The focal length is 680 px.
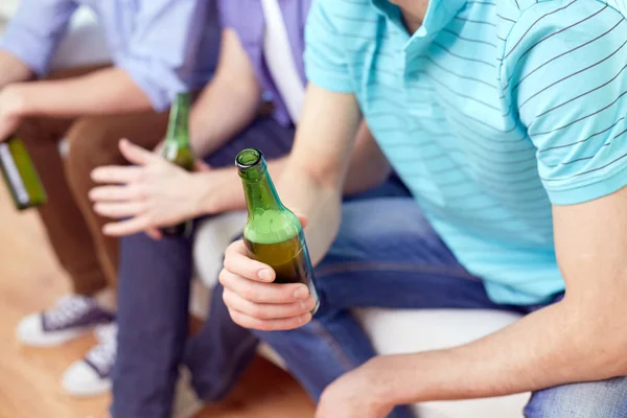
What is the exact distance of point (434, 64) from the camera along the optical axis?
80cm

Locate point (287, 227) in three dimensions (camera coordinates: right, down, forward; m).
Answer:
(-0.03, 0.02, 0.76)

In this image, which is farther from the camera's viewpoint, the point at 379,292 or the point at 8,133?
the point at 8,133

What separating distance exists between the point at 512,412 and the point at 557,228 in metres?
0.29

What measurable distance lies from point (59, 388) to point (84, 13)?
0.99 m

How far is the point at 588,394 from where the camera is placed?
0.73m

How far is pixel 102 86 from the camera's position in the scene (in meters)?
1.39

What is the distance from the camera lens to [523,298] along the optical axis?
94 cm

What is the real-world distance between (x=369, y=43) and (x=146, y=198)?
50 centimetres

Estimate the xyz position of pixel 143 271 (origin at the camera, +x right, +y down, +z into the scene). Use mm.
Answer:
(-305, 112, 1226)

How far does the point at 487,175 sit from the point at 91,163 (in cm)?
84

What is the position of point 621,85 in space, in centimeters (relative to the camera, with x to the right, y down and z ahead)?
(29, -12, 64)

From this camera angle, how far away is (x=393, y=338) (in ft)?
3.32

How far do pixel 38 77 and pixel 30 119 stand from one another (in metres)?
0.12

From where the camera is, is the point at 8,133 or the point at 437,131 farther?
the point at 8,133

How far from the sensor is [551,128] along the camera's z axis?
67 centimetres

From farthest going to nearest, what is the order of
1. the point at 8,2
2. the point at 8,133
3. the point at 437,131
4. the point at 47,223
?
the point at 8,2 > the point at 47,223 > the point at 8,133 > the point at 437,131

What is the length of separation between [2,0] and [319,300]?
2.43 metres

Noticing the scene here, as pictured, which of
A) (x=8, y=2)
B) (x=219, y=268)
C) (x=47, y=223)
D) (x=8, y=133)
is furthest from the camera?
(x=8, y=2)

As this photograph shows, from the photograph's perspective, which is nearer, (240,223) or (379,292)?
(379,292)

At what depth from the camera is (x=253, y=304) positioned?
764 mm

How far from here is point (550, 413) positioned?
74cm

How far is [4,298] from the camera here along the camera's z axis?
6.04 ft
